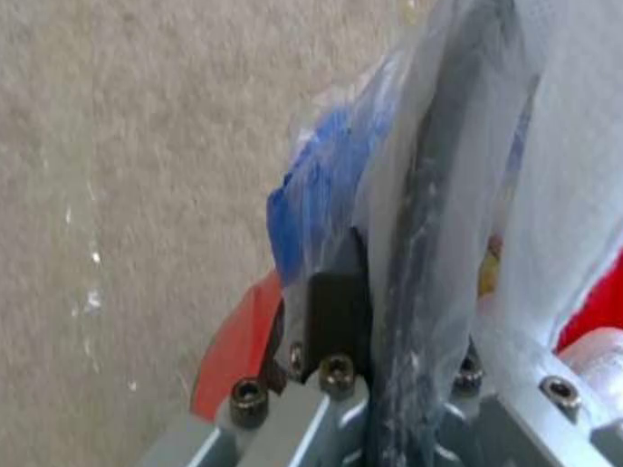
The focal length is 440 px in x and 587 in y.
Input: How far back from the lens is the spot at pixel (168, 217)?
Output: 43.6 cm
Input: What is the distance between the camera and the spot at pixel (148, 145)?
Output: 45.1 cm
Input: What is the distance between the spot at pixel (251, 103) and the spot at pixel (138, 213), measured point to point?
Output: 18.1 cm
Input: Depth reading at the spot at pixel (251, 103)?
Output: 54.1 cm
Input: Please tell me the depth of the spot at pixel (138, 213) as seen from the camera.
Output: 42.2 cm
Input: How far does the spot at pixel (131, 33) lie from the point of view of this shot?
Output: 48.6 cm
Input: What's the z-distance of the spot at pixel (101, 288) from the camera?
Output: 38.2 cm
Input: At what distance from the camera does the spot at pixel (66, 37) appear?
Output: 44.5 cm
